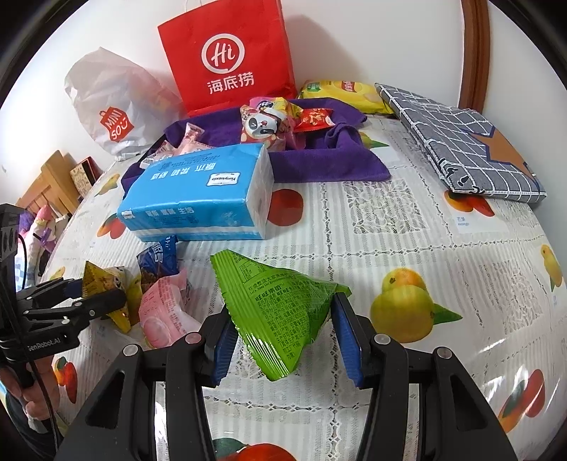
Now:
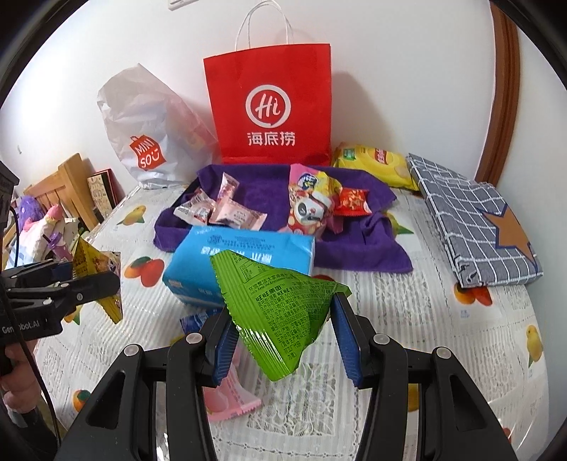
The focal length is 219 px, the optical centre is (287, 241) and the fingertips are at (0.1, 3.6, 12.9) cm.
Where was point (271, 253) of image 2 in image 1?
[216, 161]
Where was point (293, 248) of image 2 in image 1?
[239, 154]
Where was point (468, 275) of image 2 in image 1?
[458, 179]
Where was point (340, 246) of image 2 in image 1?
[297, 153]
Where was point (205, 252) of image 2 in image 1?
[154, 178]
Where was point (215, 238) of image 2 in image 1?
[165, 165]
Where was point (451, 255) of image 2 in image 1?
[435, 162]
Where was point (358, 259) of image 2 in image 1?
[323, 167]
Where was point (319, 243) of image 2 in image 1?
[275, 153]
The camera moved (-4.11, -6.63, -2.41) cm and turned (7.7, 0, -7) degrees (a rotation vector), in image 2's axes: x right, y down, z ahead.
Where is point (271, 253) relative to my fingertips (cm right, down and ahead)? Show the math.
Same point in image 1: (216, 161)
Lens distortion: too large to triangulate
Depth ≈ 21.3 cm
Right of the camera = (x - centre x) · depth / focal length = (271 - 287) · 21.3 / 219 = -1.6 cm
Down from the camera = (y - centre y) · depth / focal length = (253 - 241) · 21.3 / 219 = 1.2 cm
From the fingertips = (right, down, depth) - fingertips = (-1.6, 1.2, 21.3) - (0.1, 3.6, 12.9) = (-1.7, -2.4, 8.4) cm
Between the fingers? no
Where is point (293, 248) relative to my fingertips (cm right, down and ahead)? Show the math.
Same point in image 1: (239, 154)
Lens distortion: too large to triangulate
Depth ≈ 21.9 cm
Right of the camera = (x - centre x) · depth / focal length = (293 - 287) · 21.9 / 219 = 0.6 cm
Down from the camera = (y - centre y) · depth / focal length = (248 - 241) · 21.9 / 219 = 0.7 cm
From the fingertips = (right, down, depth) - fingertips = (0.6, 0.7, 21.9) - (0.1, 3.6, 12.9) = (0.5, -2.9, 9.0) cm
Between the fingers? no
